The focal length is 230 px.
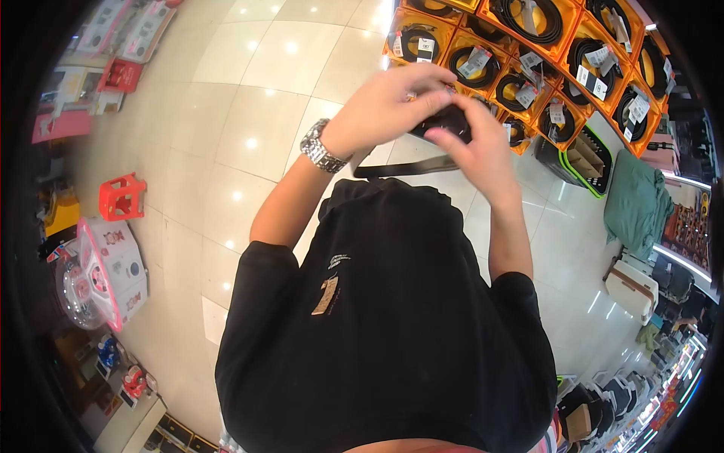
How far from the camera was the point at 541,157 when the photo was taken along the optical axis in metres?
1.226

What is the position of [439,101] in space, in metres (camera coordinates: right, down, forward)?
(0.067, -0.131, 0.192)

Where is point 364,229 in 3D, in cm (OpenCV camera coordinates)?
(-0.9, -0.9, 33.3)

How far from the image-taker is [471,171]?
0.748 feet

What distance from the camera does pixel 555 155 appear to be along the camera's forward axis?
1.087 m

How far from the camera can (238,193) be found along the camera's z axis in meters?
1.538

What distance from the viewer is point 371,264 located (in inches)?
10.61

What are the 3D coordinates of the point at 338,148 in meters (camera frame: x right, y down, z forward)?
(-0.030, -0.083, 0.209)

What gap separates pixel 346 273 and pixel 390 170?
418mm

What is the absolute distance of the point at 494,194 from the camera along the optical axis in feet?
0.800

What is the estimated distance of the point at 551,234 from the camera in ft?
4.921

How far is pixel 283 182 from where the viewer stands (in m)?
0.260

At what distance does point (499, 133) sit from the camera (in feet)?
0.643
